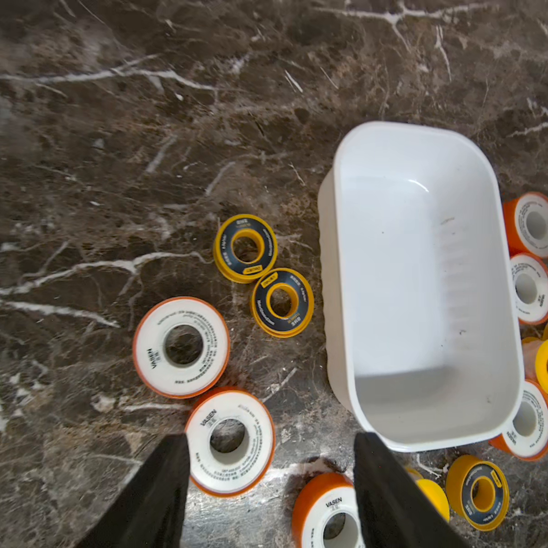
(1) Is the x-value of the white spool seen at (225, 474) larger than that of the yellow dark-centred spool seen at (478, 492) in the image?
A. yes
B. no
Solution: B
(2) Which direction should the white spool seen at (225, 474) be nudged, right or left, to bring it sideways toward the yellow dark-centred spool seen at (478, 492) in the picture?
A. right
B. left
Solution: A
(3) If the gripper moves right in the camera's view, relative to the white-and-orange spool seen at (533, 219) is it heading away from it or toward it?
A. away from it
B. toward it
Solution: B
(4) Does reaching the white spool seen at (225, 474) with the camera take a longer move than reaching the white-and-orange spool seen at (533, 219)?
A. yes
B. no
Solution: B
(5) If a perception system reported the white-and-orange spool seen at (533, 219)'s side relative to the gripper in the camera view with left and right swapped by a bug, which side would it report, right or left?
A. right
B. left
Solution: B
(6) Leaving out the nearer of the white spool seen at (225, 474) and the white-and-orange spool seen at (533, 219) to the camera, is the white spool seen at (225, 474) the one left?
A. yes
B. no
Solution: B
